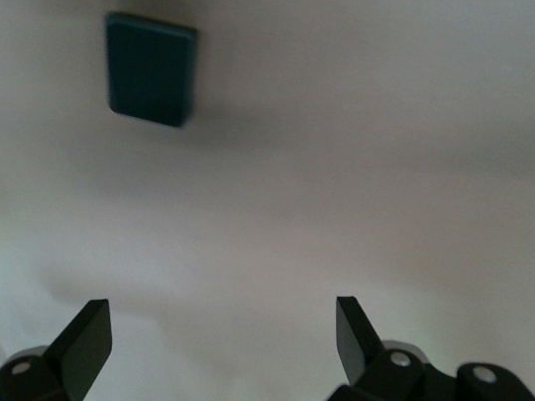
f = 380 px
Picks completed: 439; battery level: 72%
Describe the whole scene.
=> A dark, teal-tinted rectangular object sits near the top left of a plain, pale surface with soft shadows. Two black gripper fingers reach in from the bottom left and bottom right. The view is slightly blurry and mostly empty.
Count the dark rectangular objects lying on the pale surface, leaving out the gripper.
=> Just one
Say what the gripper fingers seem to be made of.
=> They look like black plastic or dark-coated metal, with metallic fasteners.
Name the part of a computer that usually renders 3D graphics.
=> The graphics card (GPU)
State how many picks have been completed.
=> 439 picks
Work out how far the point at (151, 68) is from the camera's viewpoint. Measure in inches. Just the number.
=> 11.8
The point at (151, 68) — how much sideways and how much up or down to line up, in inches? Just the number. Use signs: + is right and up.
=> [-2.5, 4.7]
